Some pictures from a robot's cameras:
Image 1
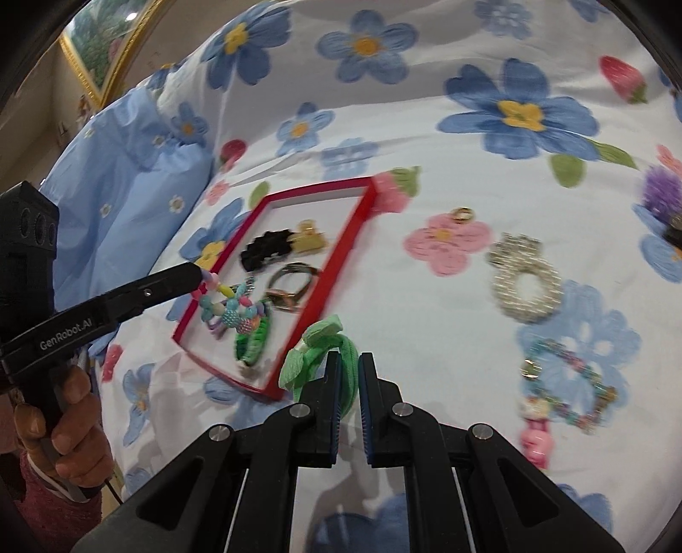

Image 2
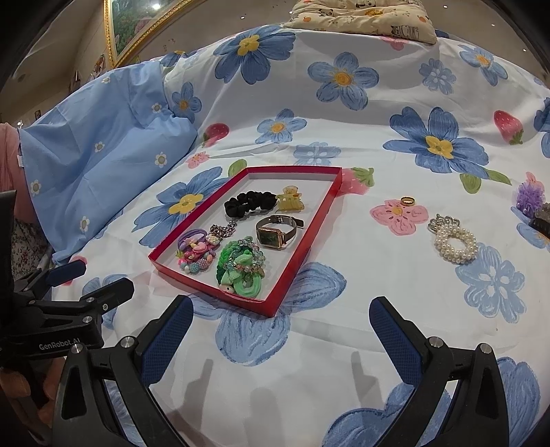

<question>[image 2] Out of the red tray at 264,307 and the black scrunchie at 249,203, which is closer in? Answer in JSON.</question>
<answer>{"result": "red tray"}</answer>
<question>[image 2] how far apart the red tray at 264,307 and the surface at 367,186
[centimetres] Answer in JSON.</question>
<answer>{"result_cm": 26.0}</answer>
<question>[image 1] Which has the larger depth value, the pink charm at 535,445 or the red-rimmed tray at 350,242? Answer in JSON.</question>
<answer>{"result": "red-rimmed tray"}</answer>
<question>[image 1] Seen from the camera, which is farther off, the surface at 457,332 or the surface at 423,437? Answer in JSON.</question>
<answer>{"result": "surface at 457,332"}</answer>
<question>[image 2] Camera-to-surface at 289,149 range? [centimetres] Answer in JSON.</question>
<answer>{"result_cm": 48.5}</answer>
